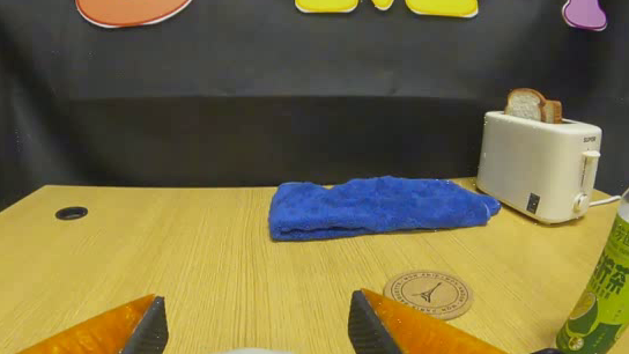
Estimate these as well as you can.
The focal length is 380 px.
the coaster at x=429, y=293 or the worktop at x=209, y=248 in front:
The coaster
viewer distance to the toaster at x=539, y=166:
18.1in
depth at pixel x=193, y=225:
18.9in
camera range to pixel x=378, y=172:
25.4in
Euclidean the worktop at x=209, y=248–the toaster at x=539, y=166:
18.2in
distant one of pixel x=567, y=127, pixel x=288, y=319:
Pixel x=567, y=127
